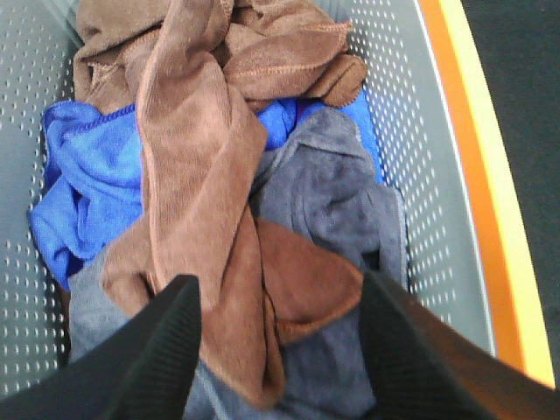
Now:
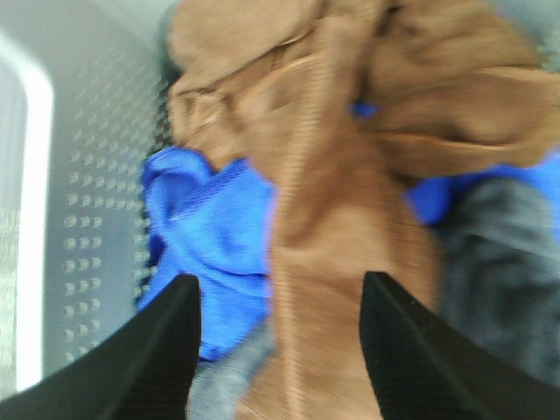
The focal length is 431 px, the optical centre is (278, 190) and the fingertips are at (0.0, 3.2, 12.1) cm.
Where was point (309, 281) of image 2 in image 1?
[167, 148]
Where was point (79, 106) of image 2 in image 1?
out of view
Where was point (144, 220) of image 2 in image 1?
[43, 155]
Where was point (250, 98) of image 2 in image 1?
[134, 49]
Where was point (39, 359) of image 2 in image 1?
out of view
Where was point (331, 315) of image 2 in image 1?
[183, 174]
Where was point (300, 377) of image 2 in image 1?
[159, 213]
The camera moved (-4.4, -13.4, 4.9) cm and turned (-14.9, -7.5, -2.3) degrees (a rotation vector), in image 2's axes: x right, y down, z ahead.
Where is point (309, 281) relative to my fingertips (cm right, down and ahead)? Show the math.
Match in image 1: (167, 148)
Lens distortion: small
Without the rotation = (167, 148) rotated by (14.9, 7.5, 2.3) degrees = (225, 28)
Shift in y = 28 - 281 = -253 px
Pixels from centre = 28 - 190 = -162 px
Depth = (focal length × move down - pixels from centre × move ahead) / shift = (431 × (-13.4) - (-162) × 4.9) / (-253) = (-5775.4 - (-793.8)) / (-253) = -4981.6 / (-253) = 19.7 cm
Right of the camera = (x - centre x) × depth / focal length = (309 - 278) × 19.7 / 431 = 1.4 cm
Down from the camera = (y - centre y) × depth / focal length = (281 - 190) × 19.7 / 431 = 4.2 cm
Offset = (right, down, depth) - fingertips = (1.4, 4.2, 19.7) - (0.0, 3.2, 12.1) = (1.4, 1.0, 7.6) cm
Between the fingers? no
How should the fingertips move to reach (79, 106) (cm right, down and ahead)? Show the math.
Match in image 1: out of view, so can't triangulate
Estimated depth ≈ 20.6 cm
Right of the camera = (x - centre x) × depth / focal length = (79 - 278) × 20.6 / 431 = -9.5 cm
Down from the camera = (y - centre y) × depth / focal length = (106 - 190) × 20.6 / 431 = -4.0 cm
Offset = (right, down, depth) - fingertips = (-9.5, -4.0, 20.6) - (0.0, 3.2, 12.1) = (-9.5, -7.2, 8.5) cm
Between the fingers? no
